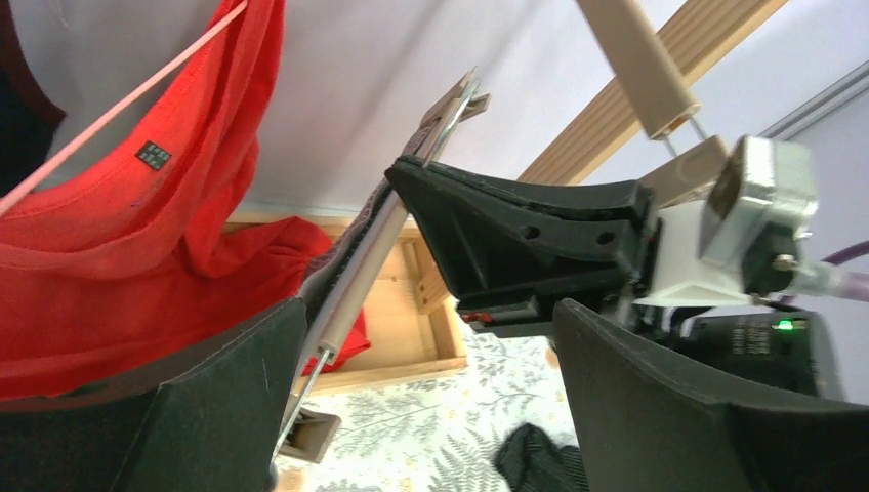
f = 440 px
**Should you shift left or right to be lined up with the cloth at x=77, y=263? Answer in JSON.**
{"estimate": "left"}

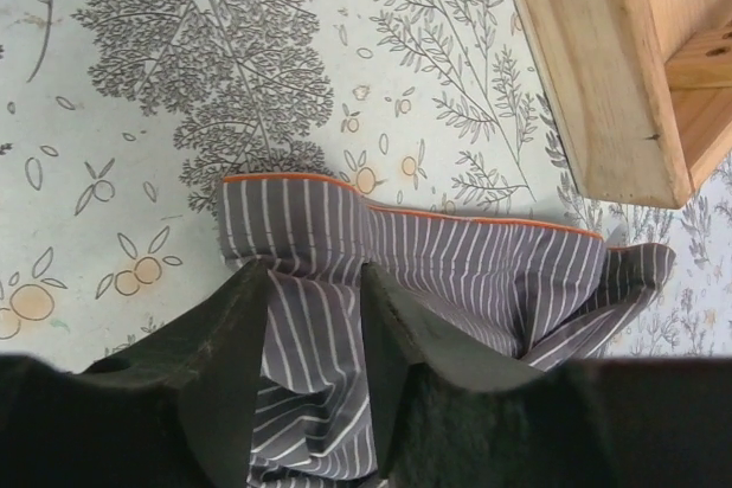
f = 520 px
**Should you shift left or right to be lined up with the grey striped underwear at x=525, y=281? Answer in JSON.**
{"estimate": "right"}

